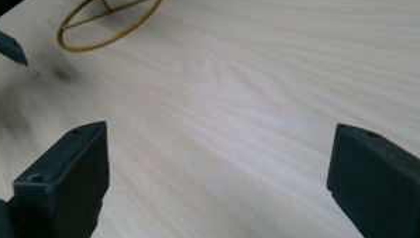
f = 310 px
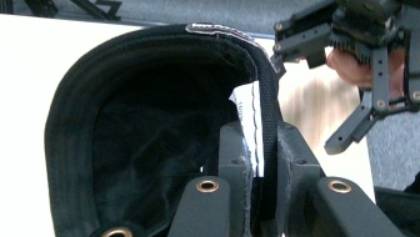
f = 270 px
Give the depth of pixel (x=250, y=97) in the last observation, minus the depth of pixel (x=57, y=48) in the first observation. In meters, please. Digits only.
-0.282

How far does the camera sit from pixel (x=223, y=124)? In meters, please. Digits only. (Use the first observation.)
0.225

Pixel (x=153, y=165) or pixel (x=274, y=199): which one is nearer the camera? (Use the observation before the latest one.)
pixel (x=274, y=199)

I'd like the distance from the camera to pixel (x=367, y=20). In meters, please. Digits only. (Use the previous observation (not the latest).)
0.246

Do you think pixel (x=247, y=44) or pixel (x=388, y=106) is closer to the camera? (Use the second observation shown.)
pixel (x=247, y=44)

